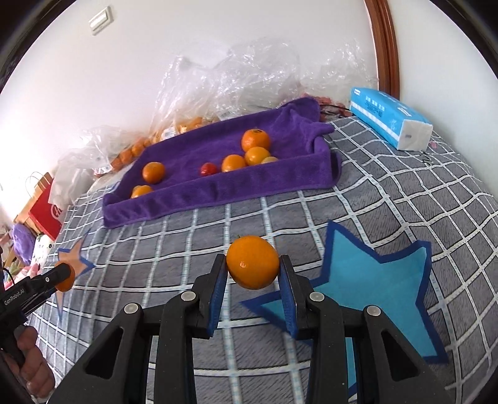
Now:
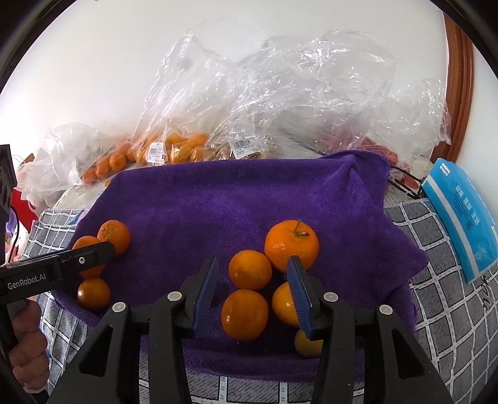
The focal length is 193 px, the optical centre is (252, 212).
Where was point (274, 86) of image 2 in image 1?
[236, 76]
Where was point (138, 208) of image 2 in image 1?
[165, 161]
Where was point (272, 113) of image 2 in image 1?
[239, 91]
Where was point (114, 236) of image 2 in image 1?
[155, 167]
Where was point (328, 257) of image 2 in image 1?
[279, 148]
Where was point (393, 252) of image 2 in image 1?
[309, 128]
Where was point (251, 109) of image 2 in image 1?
[226, 93]
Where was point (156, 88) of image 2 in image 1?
[162, 92]
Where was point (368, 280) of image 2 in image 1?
[303, 149]
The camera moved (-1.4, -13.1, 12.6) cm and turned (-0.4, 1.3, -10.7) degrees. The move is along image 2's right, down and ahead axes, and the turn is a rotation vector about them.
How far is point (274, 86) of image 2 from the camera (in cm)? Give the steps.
Match in image 1: (236, 76)
Lens distortion: too large to triangulate
Depth by eye ≈ 19.9 cm
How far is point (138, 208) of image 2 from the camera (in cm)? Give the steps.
Match in image 1: (165, 161)
Lens distortion: too large to triangulate
Depth by eye ≈ 22.1 cm
